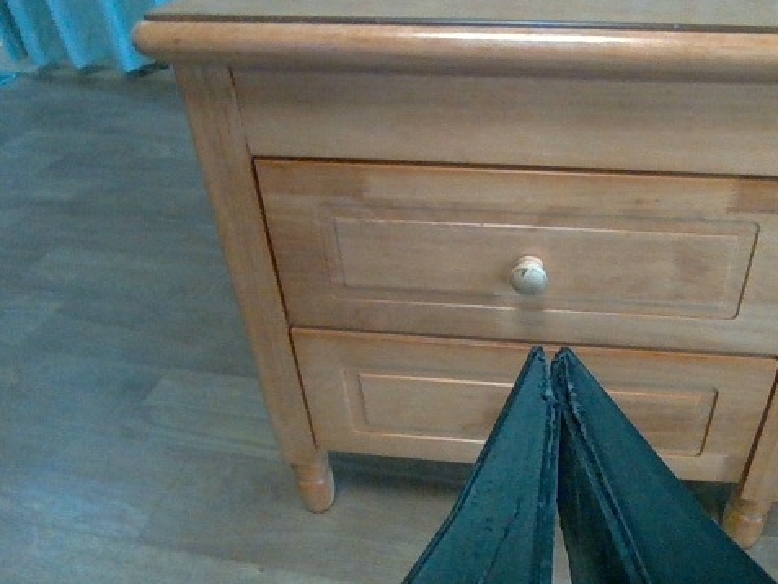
Query: How far does the hand need to go straight ahead to be even with the drawer near (656, 261)?
Result: 11.4 inches
Query: The drawer near (656, 261), relative to the gripper: left side or right side?
Result: right
